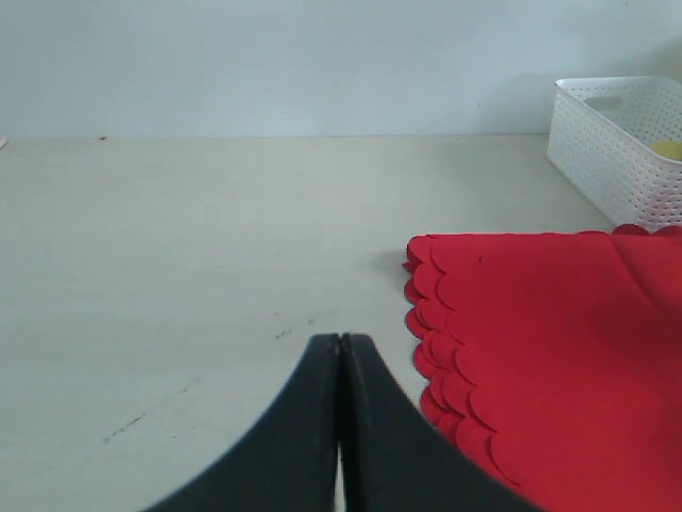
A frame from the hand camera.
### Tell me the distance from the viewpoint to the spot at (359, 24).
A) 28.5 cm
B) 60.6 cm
B

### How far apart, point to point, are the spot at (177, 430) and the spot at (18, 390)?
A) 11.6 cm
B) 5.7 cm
A

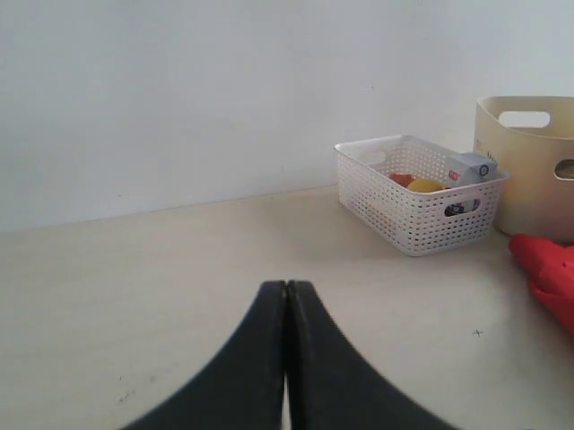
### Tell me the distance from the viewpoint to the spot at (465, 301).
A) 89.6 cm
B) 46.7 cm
B

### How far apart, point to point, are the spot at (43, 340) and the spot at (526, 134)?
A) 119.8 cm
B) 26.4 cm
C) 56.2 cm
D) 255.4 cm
C

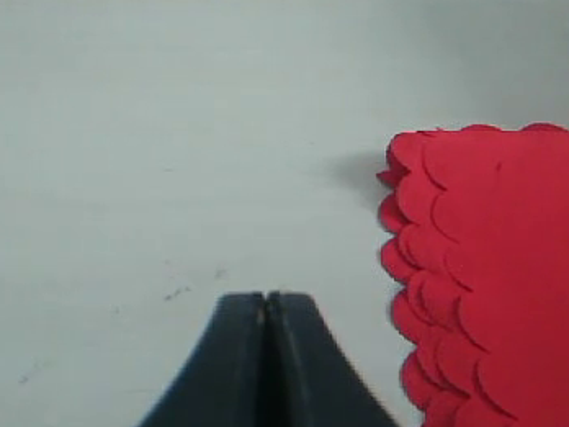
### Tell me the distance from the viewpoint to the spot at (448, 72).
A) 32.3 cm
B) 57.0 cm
B

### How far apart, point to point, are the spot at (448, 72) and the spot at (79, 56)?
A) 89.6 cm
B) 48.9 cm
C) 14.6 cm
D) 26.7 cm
D

